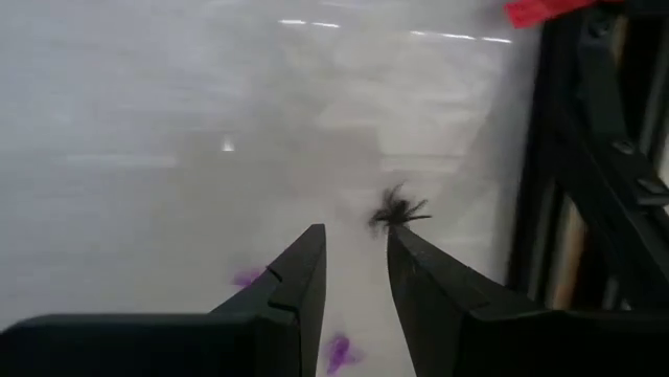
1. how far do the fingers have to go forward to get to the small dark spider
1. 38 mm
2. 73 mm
2.
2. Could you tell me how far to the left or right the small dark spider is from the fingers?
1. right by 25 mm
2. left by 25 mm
1.
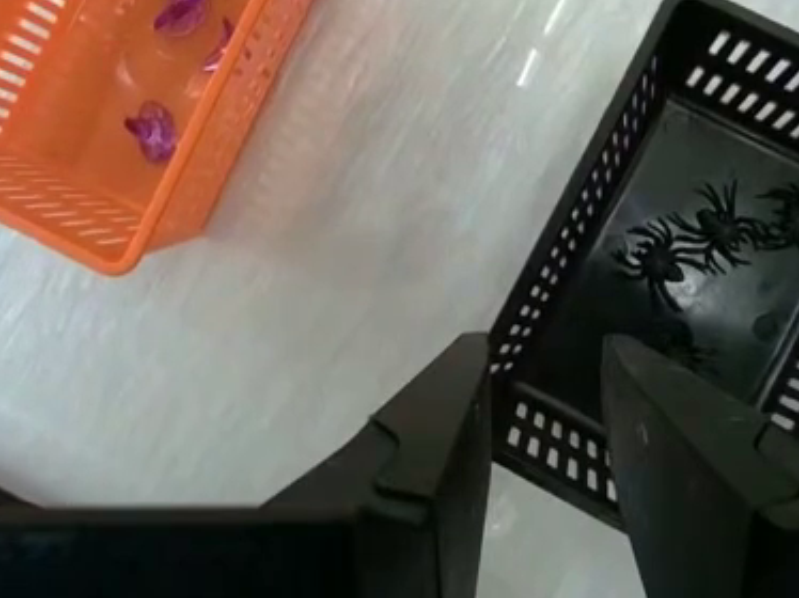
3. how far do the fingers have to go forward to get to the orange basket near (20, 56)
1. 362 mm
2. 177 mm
2.
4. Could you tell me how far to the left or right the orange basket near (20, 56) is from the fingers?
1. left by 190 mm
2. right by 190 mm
1.
